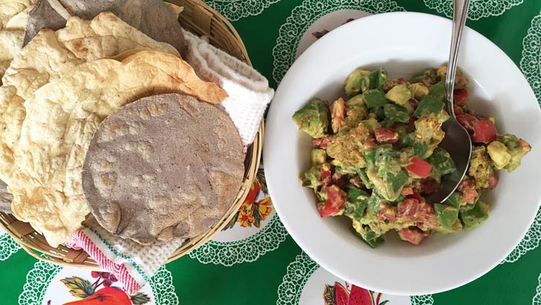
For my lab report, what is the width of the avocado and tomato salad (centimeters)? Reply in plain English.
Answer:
The avocado and tomato salad measures 19.2cm across.
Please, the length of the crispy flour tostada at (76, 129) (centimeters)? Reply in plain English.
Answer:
The actual length of the crispy flour tostada at (76, 129) is close to 17.2cm.
